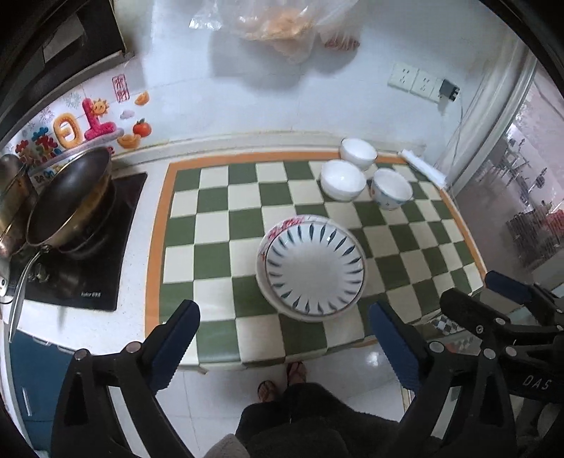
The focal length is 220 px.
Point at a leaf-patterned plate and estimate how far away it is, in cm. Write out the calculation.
Pixel: (314, 261)
Opposite edges: (263, 265), (365, 271)
Span in pixels = √((365 − 263)² + (271 − 265)²) = 102 px
Real span ≈ 18.8 cm
Depth = focal length × real span / span in pixels = 220 × 18.8 / 102 = 40.5 cm
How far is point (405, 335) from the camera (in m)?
0.076
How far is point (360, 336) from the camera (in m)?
0.355
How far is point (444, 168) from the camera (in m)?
0.630
